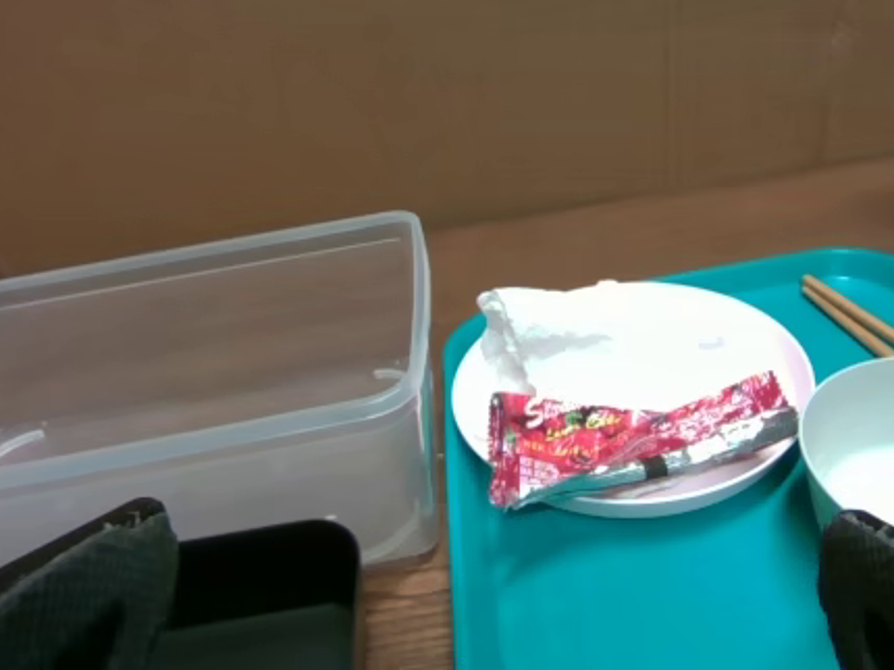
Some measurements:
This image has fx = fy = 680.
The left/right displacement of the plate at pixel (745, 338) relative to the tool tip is five inches to the right.
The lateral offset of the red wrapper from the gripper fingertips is one inch to the right.
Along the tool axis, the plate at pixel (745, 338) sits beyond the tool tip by ten inches.
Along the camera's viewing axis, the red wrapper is twelve inches out.
